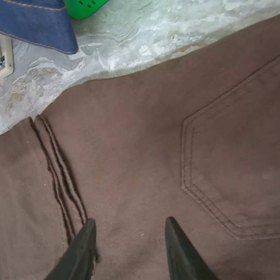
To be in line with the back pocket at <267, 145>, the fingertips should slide 11.2 cm to the right.
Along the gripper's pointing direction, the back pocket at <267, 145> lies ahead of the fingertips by 4.6 cm.
